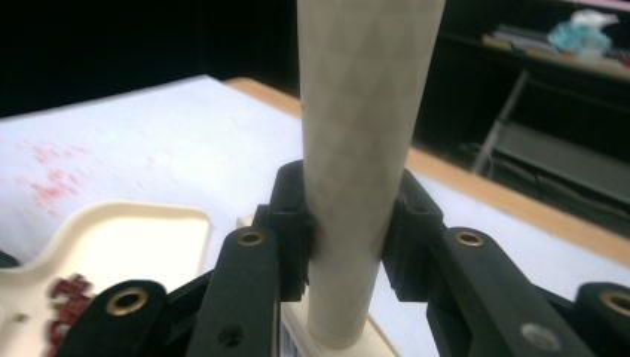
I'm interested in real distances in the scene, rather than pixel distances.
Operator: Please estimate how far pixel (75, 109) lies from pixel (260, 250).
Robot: 20.2 inches.
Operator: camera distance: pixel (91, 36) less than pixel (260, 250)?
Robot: No.
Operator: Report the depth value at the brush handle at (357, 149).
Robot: 2.7 inches.
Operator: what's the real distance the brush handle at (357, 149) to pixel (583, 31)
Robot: 51.1 inches.
